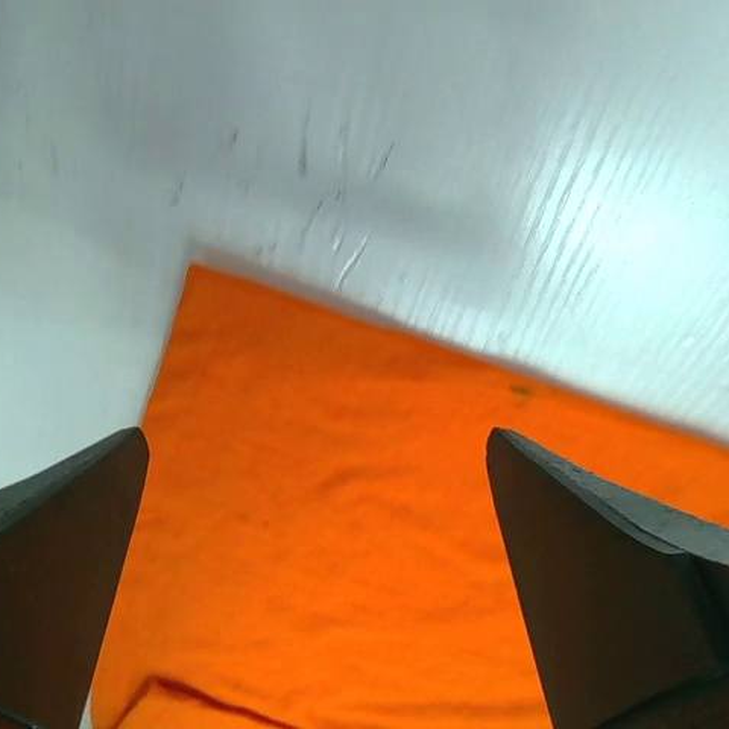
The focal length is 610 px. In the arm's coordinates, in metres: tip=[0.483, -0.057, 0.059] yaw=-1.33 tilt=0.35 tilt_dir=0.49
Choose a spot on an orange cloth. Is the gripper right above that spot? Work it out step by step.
Orange cloth: at (315, 583)
Where the gripper would land: (332, 341)
Offset right in the image: about -0.006 m
Offset up in the image: about -0.112 m
Image right, in the arm's axes = (cos(yaw), sin(yaw)) = (cos(-1.33), sin(-1.33)) = (0.238, -0.971)
Image up, in the arm's axes = (-sin(yaw), cos(yaw)) = (0.971, 0.238)
Move = offset right * image right + offset up * image up = -0.006 * (0.238, -0.971) + (-0.112) * (0.971, 0.238) = (-0.110, -0.021) m
Goal = tip + move = (0.483, -0.057) + (-0.110, -0.021) = (0.373, -0.078) m
Length of the move = sqrt((-0.110)^2 + (-0.021)^2) = 0.112 m
Lined up (within 0.02 m)? 0.112 >= 0.02, so no
